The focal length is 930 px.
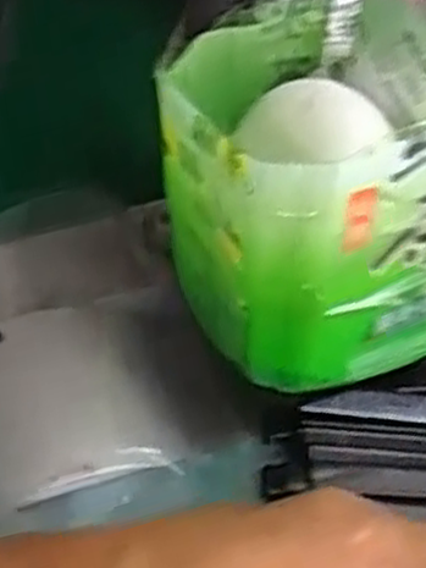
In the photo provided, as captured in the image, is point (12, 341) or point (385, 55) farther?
point (12, 341)

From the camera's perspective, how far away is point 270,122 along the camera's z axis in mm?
275

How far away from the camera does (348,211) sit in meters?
0.238

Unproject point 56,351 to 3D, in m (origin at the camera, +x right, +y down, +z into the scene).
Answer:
(-0.058, 0.025, 0.337)

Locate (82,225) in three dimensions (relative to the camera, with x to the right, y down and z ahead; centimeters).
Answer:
(-5.3, -2.4, 37.5)

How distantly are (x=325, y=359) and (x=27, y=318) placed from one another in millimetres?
121

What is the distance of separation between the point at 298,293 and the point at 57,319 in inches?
4.75

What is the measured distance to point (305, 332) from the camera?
0.873 ft

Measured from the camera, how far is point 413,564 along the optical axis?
0.606 ft

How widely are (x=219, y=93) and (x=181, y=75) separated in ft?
0.066

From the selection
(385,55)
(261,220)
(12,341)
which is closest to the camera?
(261,220)

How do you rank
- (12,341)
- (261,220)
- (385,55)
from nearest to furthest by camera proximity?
(261,220) < (385,55) < (12,341)

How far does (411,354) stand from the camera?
29.6 centimetres

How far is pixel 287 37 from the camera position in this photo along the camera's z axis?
284 millimetres

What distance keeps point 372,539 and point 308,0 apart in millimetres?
159

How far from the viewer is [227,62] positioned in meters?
0.280

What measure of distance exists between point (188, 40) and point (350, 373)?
0.111 meters

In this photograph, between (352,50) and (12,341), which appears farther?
(12,341)

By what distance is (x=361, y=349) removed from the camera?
28.0 cm

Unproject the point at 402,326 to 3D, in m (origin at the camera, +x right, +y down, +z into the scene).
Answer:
(0.056, 0.013, 0.282)

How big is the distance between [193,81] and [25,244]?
12.6 cm

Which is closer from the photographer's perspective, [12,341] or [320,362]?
[320,362]

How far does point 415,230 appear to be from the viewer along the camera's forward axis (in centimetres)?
25.4
